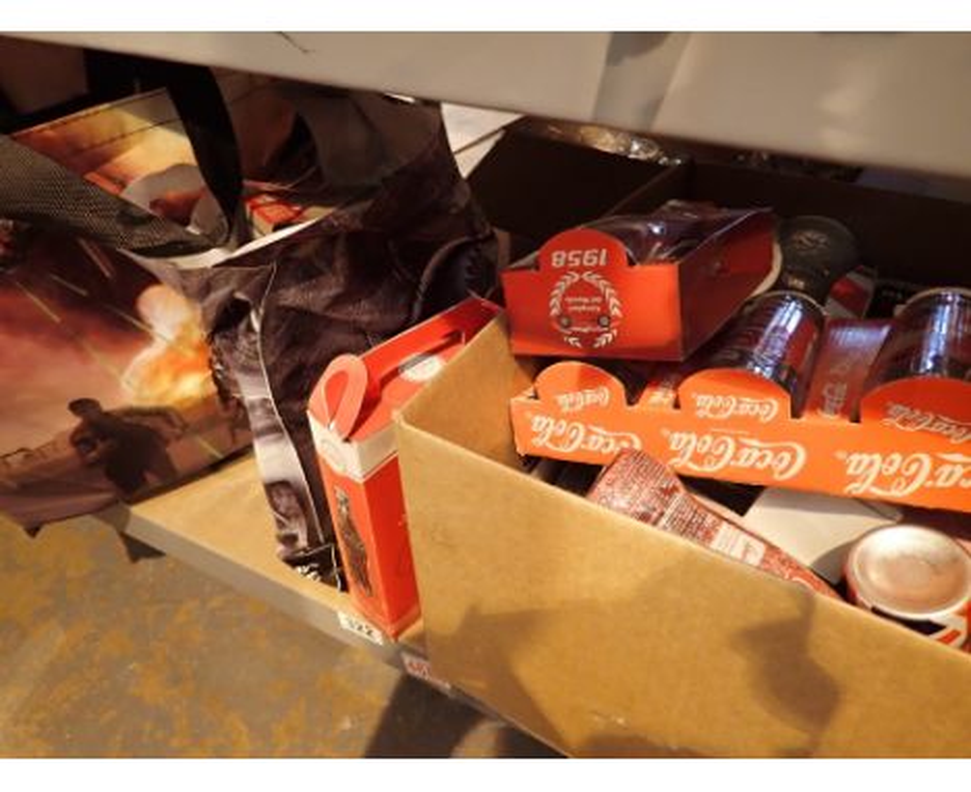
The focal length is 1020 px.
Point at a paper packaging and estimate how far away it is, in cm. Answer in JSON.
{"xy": [376, 461], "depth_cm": 68.9}
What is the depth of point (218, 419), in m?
0.903
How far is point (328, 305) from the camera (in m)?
0.759
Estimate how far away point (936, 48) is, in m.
0.378
